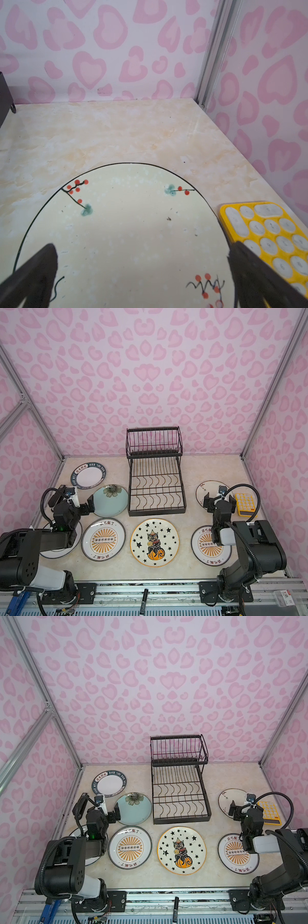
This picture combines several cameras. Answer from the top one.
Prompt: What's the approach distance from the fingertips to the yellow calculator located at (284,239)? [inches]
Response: 2.6 in

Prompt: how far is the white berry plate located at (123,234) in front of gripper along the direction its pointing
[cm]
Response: 7.4 cm

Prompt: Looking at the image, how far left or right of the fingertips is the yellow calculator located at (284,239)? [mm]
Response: right 157 mm

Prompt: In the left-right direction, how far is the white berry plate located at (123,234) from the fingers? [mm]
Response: left 19 mm

